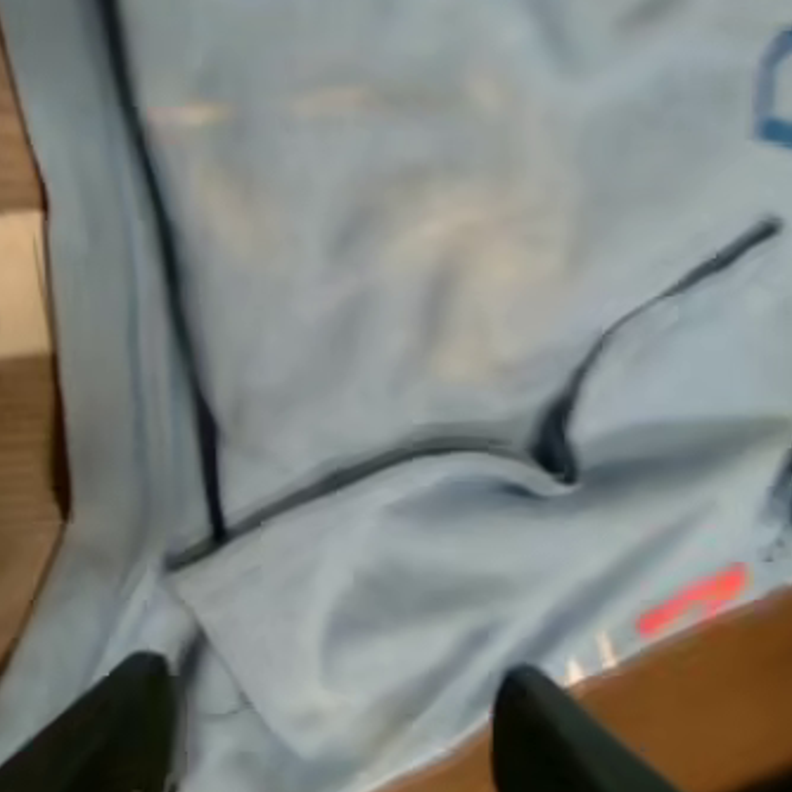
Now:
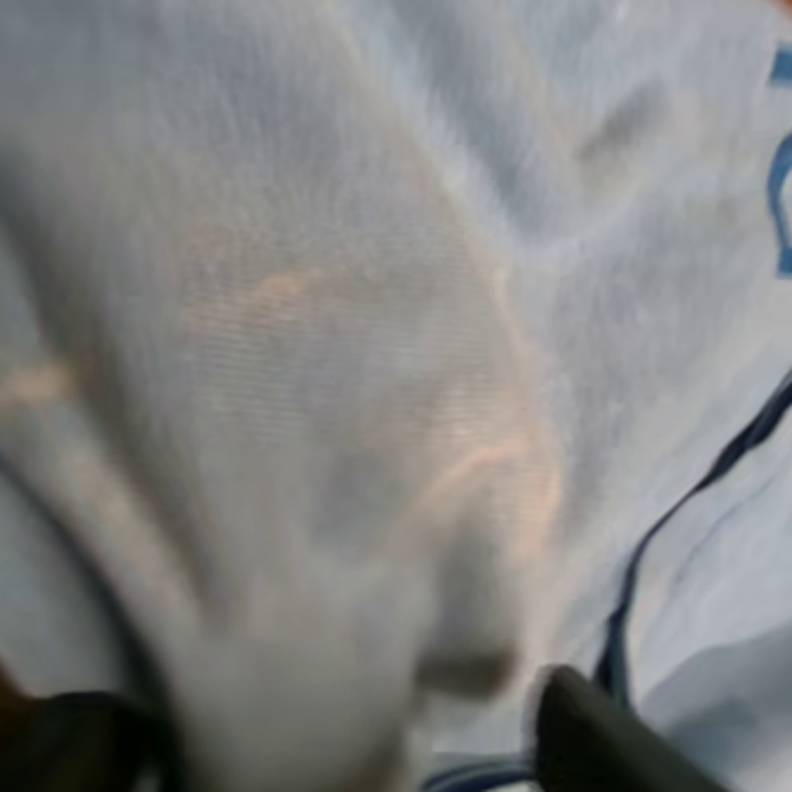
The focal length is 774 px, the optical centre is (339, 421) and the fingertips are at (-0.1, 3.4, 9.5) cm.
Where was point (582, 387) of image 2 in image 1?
[582, 200]
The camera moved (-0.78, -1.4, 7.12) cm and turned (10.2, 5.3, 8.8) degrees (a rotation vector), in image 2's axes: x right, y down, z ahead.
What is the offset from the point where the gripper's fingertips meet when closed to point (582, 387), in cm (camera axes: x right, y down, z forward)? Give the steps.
Same point in image 1: (582, 200)
Lens distortion: small
With the camera's turn undone = (582, 200) rotated by (-10.2, -5.3, -8.8) degrees = (474, 319)
Shift in x = 474 - 582 = -108 px
Pixels from centre = 474 - 339 = 135 px
Depth = (focal length · move right - pixels from centre · move ahead) / shift = (774 · (-0.78) - 135 · 7.12) / (-108) = (-603.72 - 961.2) / (-108) = -1564.92 / (-108) = 14.5 cm
Right of the camera = (x - centre x) · depth / focal length = (582 - 339) · 14.5 / 774 = 4.6 cm
Down from the camera = (y - centre y) · depth / focal length = (387 - 421) · 14.5 / 774 = -0.6 cm
Offset = (right, down, depth) - fingertips = (4.6, -0.6, 14.5) - (-0.1, 3.4, 9.5) = (4.7, -4.0, 5.0) cm
Between the fingers? no
